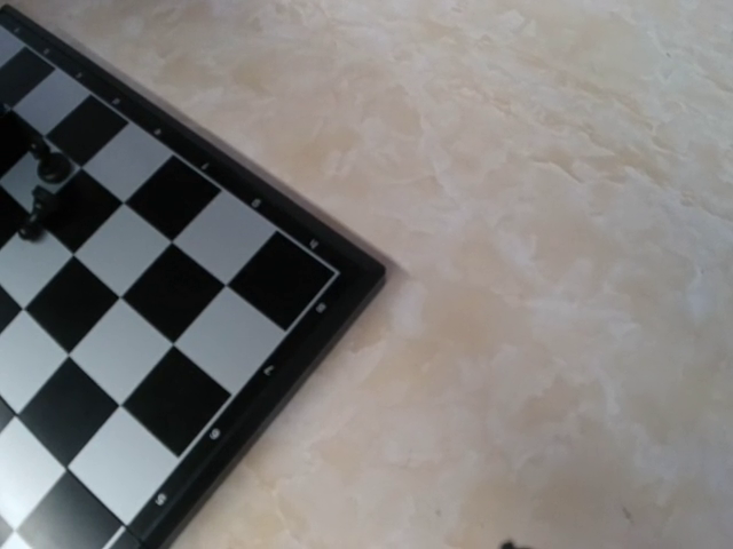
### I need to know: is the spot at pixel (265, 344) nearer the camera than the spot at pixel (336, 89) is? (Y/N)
Y

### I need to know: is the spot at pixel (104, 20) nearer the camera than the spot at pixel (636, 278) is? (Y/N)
N

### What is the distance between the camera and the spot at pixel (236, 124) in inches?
Roughly 11.1 inches.

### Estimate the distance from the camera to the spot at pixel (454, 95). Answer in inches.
Looks like 11.5 inches.

